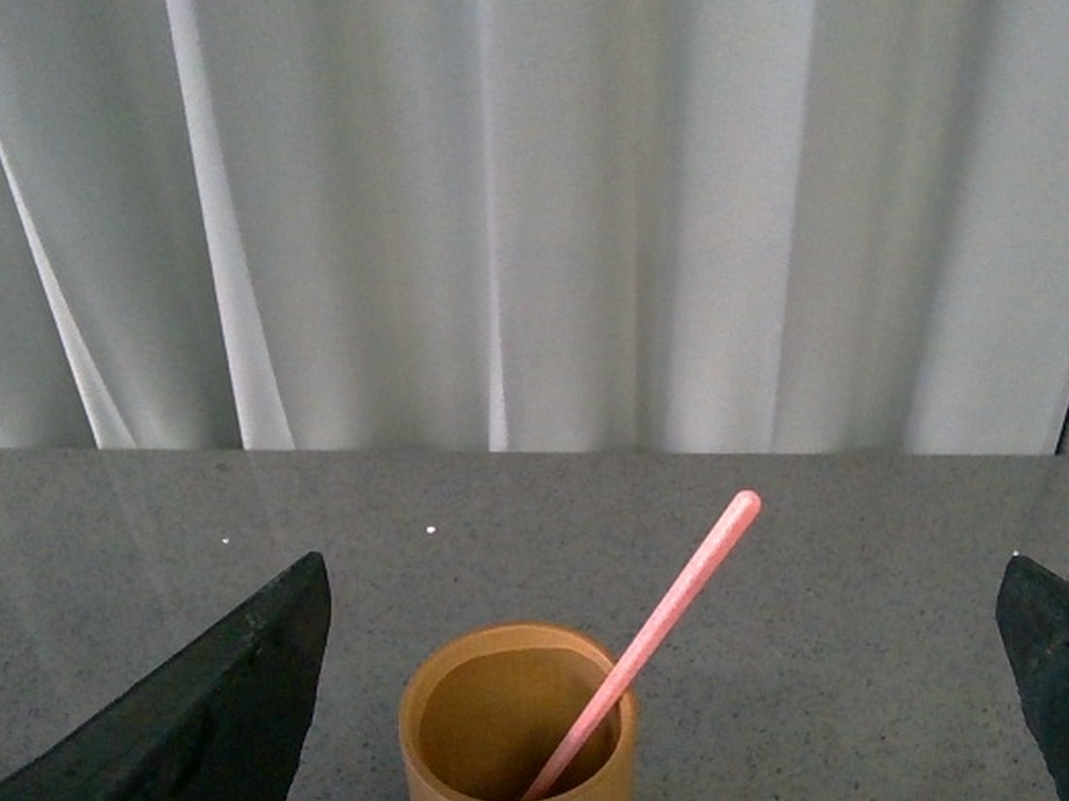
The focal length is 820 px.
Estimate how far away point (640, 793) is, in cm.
39.7
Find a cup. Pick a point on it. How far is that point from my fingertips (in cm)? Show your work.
Where the fingertips would meet: pixel (644, 577), depth ~ 10.0 cm
Cup: pixel (491, 701), depth ~ 31.6 cm
Ahead = object depth - fingertip depth = 31.6 - 10.0 = 21.6 cm
Right of the fingertips ~ -4.3 cm
Down from the fingertips ~ 9.7 cm
Total distance = sqrt(ahead**2 + right**2 + down**2) = sqrt(21.6**2 + (-4.3)**2 + 9.7**2) = 24.1 cm
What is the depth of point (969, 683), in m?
0.456
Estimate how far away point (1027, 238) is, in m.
0.566
